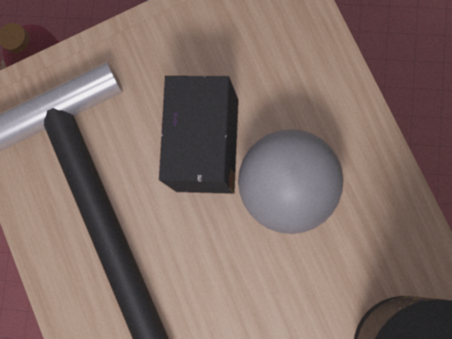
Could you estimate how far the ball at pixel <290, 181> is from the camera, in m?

0.477

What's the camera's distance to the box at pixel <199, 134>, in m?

0.498

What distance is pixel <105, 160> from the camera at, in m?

0.572

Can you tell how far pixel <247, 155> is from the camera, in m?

0.506

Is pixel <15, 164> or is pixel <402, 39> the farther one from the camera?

pixel <402, 39>

